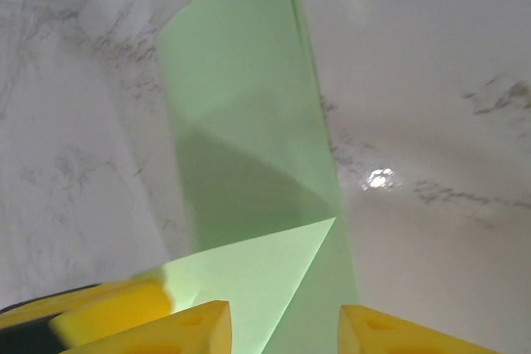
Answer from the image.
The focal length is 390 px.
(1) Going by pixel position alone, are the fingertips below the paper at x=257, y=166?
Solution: yes
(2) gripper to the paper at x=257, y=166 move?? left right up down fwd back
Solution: 1.2 cm left, then 0.8 cm up, then 7.6 cm forward
